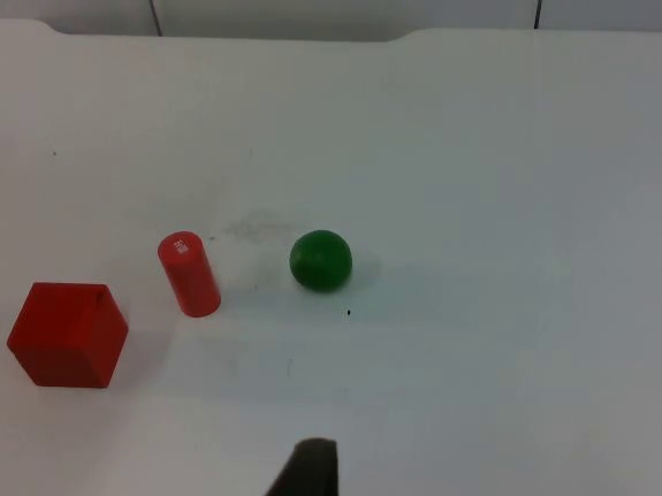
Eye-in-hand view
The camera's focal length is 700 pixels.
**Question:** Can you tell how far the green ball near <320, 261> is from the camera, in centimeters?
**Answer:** 48.1

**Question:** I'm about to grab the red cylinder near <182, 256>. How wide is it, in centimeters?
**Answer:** 2.7

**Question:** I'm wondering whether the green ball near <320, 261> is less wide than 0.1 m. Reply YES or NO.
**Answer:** YES

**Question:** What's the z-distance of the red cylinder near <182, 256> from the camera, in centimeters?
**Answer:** 45.3

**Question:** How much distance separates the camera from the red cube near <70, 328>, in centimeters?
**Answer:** 42.6

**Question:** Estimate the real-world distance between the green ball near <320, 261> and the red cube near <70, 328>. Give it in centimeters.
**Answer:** 16.3

